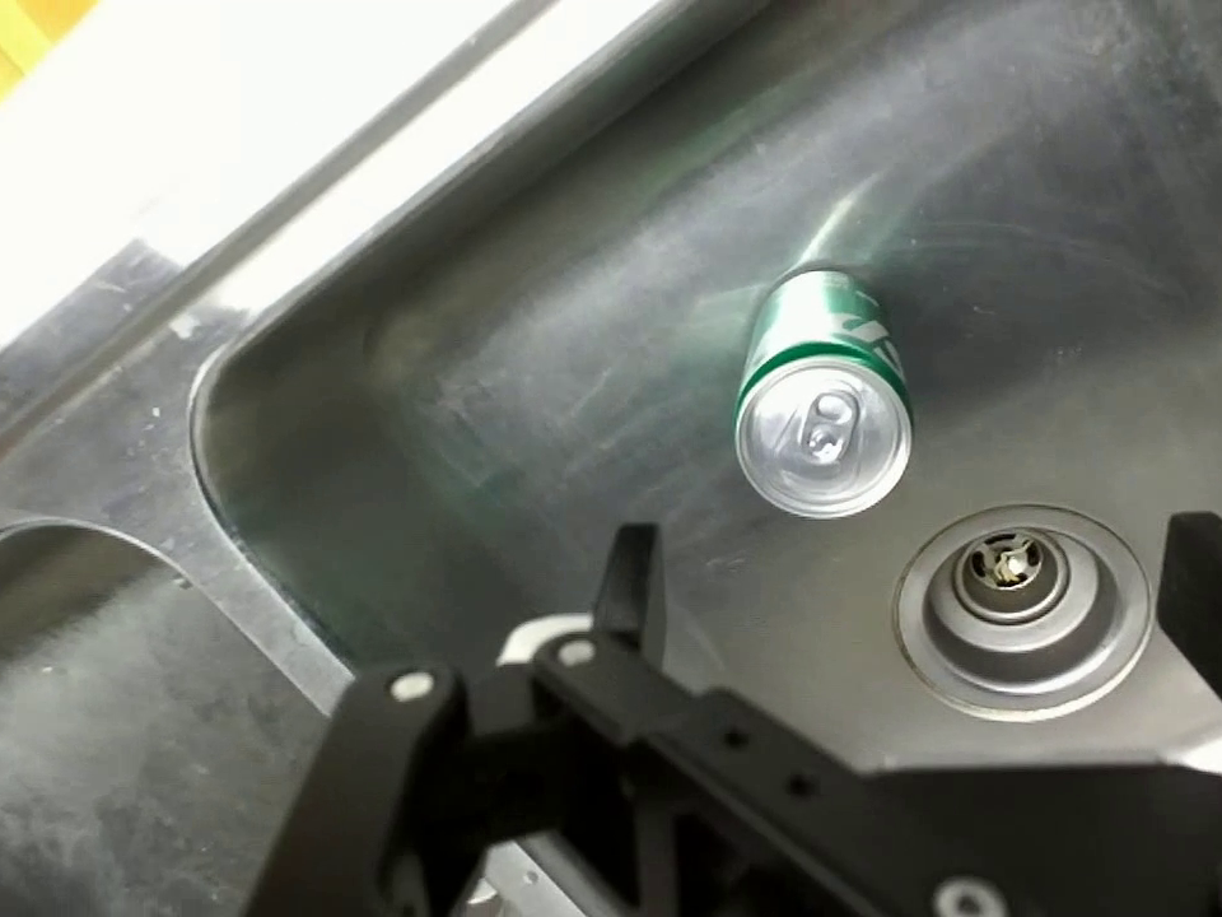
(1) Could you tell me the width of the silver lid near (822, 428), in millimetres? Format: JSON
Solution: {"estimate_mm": 51}
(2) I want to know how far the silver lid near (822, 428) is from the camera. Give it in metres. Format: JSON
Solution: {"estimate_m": 0.278}
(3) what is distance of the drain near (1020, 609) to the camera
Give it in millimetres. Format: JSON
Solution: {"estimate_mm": 422}
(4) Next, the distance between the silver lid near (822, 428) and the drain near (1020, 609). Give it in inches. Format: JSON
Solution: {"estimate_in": 7.6}
